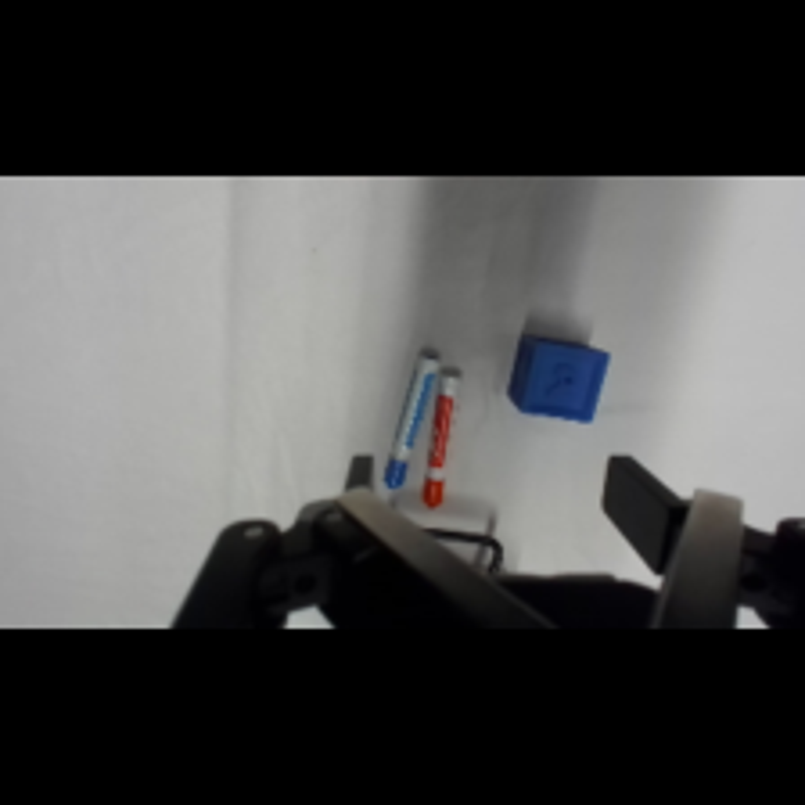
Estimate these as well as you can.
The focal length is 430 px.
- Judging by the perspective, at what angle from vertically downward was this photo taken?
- Approx. 13 degrees
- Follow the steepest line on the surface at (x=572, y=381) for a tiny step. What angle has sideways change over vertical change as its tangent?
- Approx. 89 degrees
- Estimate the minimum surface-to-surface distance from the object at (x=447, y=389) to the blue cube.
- Approx. 0.042 meters
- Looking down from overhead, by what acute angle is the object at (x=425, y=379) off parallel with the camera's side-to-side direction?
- Approx. 74 degrees
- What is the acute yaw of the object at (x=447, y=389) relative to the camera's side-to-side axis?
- Approx. 84 degrees
